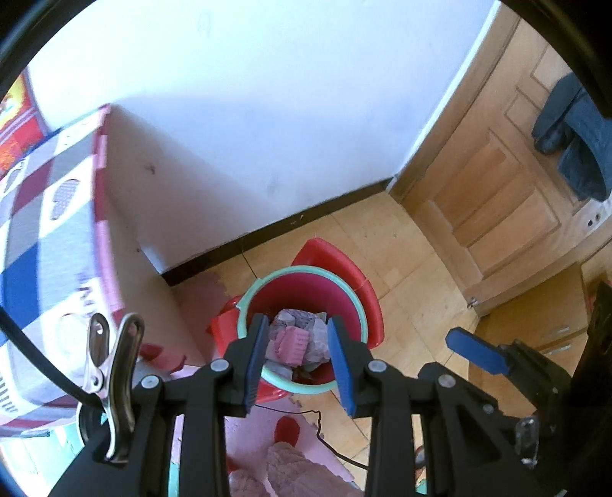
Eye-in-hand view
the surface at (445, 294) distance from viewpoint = 113.5 cm.
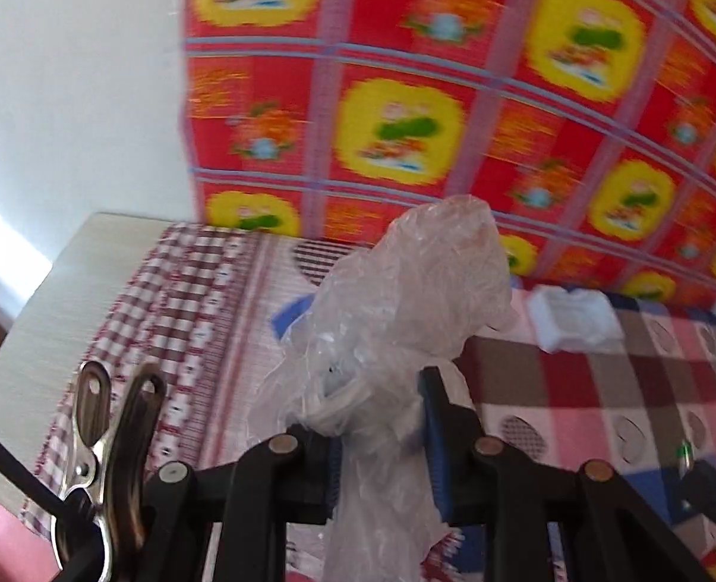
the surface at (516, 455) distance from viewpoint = 7.2 cm.
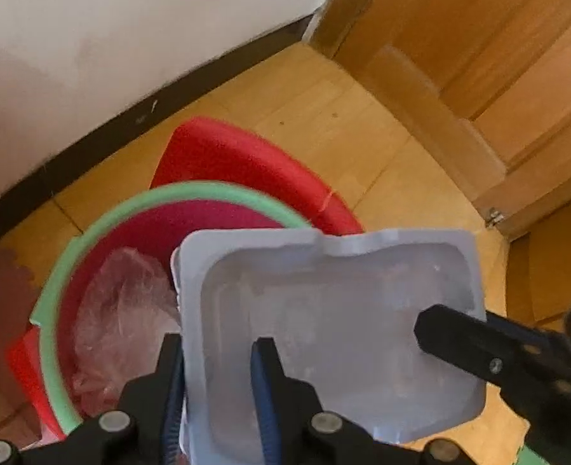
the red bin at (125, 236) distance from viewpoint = 28.1 cm.
